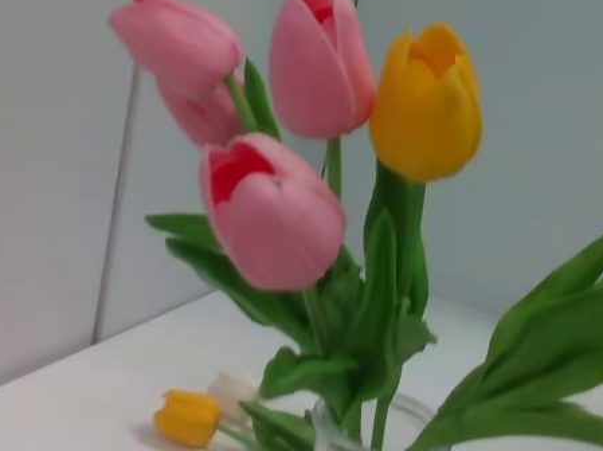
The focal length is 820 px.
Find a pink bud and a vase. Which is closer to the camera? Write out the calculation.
Pink bud: pixel (324, 89), depth ≈ 24.7 cm
Vase: pixel (410, 416), depth ≈ 35.9 cm
Compare the depths: 24.7 < 35.9
Closer: pink bud
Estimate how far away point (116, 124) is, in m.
0.678
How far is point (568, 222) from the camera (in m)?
0.966
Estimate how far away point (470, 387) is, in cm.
32.9
